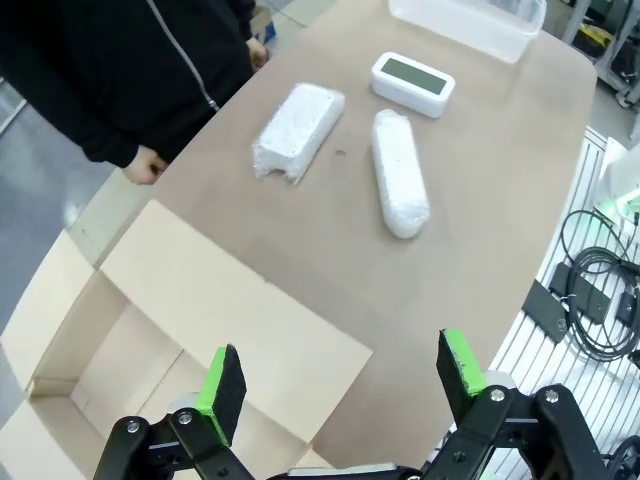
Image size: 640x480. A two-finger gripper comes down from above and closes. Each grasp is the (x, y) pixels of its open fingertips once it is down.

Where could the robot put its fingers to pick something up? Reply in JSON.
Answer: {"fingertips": [[370, 175], [422, 170]]}

